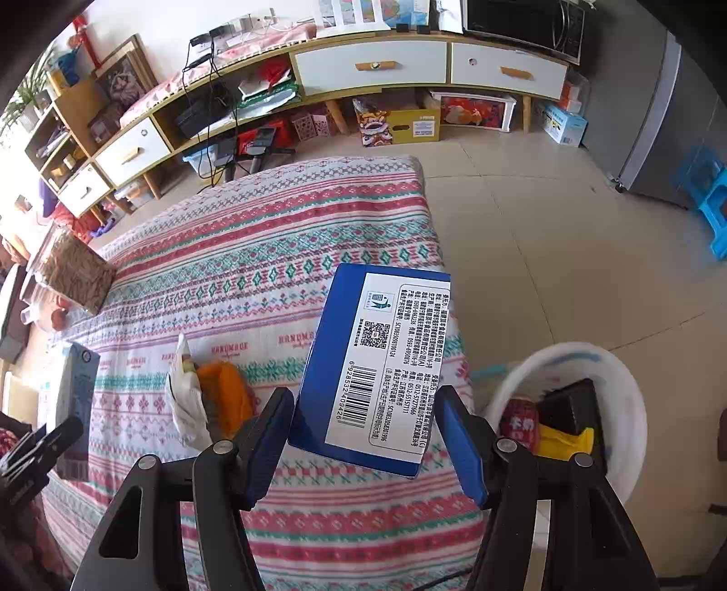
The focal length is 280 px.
the dark blue box est. width: 5.7 cm
depth of the dark blue box: 11.4 cm
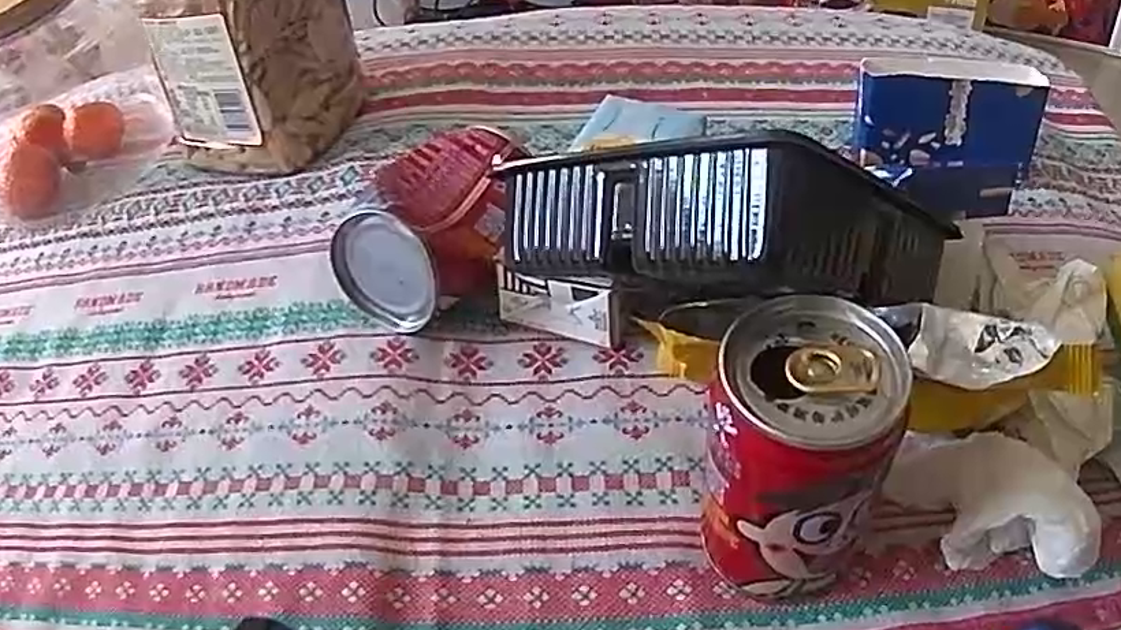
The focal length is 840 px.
the red can est. width: 4.7 cm
depth of the black tray: 19.8 cm
